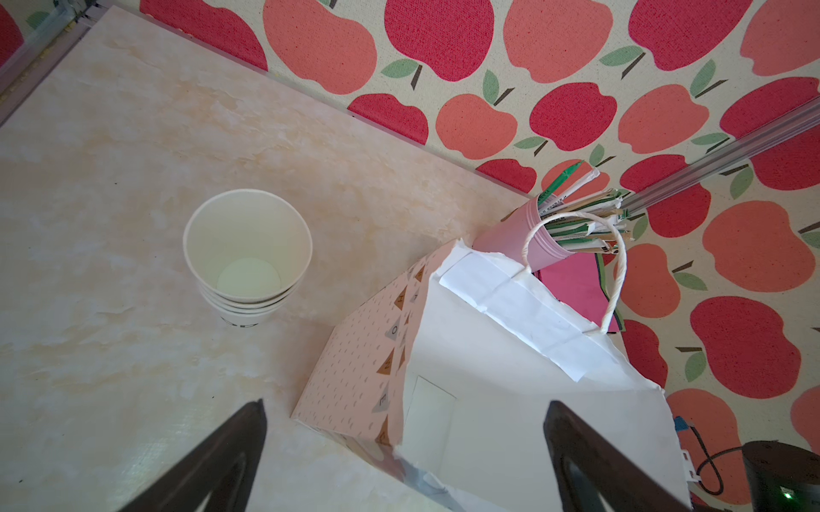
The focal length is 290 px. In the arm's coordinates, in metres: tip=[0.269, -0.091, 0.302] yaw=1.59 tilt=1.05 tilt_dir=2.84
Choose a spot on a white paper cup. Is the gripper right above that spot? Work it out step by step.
White paper cup: at (246, 237)
Spot straight below the gripper: (278, 415)
Gap right in the image ~ -0.070 m
Gap up in the image ~ 0.143 m
Image right, in the arm's axes = (cos(yaw), sin(yaw)) = (cos(1.59), sin(1.59)) = (-0.019, 1.000)
Image up, in the arm's axes = (-sin(yaw), cos(yaw)) = (-1.000, -0.019)
Move = gap right * image right + gap up * image up = -0.070 * (-0.019, 1.000) + 0.143 * (-1.000, -0.019) = (-0.142, -0.073) m
Goal = tip + move = (0.269, -0.091) + (-0.142, -0.073) = (0.127, -0.164) m
Length of the move = sqrt((-0.142)**2 + (-0.073)**2) = 0.160 m
Lined up (within 0.02 m)? 0.160 >= 0.02, so no
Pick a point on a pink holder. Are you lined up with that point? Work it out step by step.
Pink holder: at (505, 237)
Spot straight below the gripper: (278, 415)
Gap right in the image ~ 0.310 m
Gap up in the image ~ 0.256 m
Image right, in the arm's axes = (cos(yaw), sin(yaw)) = (cos(1.59), sin(1.59)) = (-0.019, 1.000)
Image up, in the arm's axes = (-sin(yaw), cos(yaw)) = (-1.000, -0.019)
Move = gap right * image right + gap up * image up = 0.310 * (-0.019, 1.000) + 0.256 * (-1.000, -0.019) = (-0.262, 0.305) m
Goal = tip + move = (0.269, -0.091) + (-0.262, 0.305) = (0.007, 0.214) m
Length of the move = sqrt((-0.262)**2 + 0.305**2) = 0.402 m
Lined up (within 0.02 m)? 0.402 >= 0.02, so no
